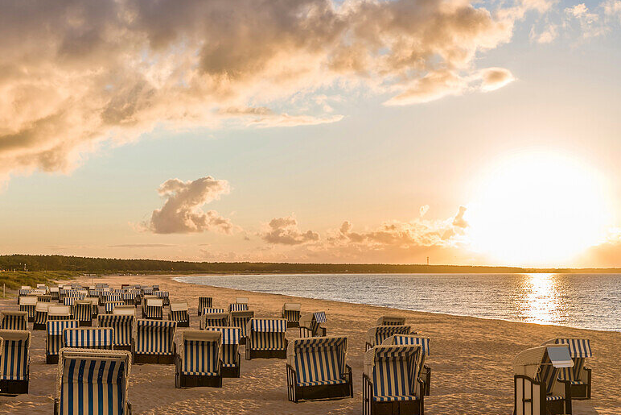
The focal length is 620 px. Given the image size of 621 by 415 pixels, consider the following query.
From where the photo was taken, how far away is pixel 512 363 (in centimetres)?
1785

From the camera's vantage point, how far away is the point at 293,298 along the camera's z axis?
6166 centimetres

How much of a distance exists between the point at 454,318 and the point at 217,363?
90.0 feet

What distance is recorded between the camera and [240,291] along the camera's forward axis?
76332mm

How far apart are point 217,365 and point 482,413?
5.23 metres

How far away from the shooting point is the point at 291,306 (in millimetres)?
25846

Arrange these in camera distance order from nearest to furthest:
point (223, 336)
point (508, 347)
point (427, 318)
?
point (223, 336)
point (508, 347)
point (427, 318)

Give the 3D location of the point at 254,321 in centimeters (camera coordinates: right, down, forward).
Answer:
(-160, 324, 1746)

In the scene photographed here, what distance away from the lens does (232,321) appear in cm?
1923

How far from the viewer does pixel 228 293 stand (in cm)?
6645

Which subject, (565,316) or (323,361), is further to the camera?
(565,316)

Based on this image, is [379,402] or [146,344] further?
[146,344]

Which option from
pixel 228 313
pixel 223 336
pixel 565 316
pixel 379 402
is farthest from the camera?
pixel 565 316

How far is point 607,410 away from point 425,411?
339 centimetres

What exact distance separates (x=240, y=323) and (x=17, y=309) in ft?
52.7

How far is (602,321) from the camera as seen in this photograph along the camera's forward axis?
45.9m

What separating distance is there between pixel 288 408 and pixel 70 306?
1183cm

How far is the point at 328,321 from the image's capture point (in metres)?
31.9

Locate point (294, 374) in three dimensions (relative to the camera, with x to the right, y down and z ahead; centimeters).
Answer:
(-30, 310, 1141)

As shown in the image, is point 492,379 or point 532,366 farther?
point 492,379

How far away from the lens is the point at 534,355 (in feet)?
34.1

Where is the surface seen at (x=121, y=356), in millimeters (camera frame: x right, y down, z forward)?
(-2339, 1850, 7490)

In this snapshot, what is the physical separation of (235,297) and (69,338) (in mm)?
44462
